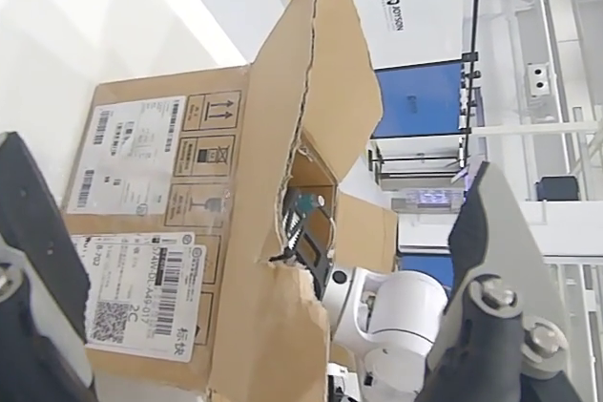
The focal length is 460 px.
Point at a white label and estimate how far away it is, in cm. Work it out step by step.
Position in the image: (145, 282)
Edge pixels: (139, 234), (141, 355)
Apparent size = √((141 − 139)² + (355 − 234)²) = 121 px
Actual size ≈ 8.3 cm
Distance from the camera = focal length × actual size ÷ apparent size = 460 × 8.3 ÷ 121 = 31.6 cm
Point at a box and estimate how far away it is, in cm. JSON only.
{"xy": [188, 166], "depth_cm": 34.1}
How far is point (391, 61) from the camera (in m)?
3.68
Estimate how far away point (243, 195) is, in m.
0.28
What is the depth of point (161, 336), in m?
0.30
